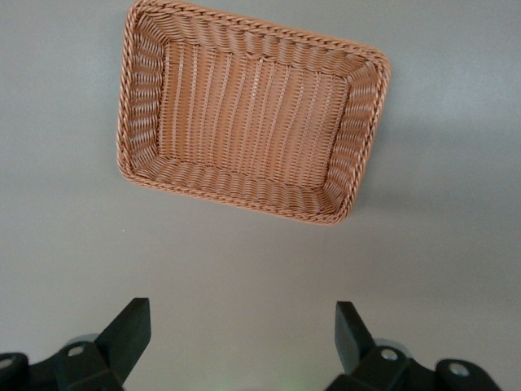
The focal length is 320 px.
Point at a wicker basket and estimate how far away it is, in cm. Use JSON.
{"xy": [248, 113], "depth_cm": 47.3}
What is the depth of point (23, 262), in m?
0.570
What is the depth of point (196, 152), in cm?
49.2
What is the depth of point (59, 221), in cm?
54.3
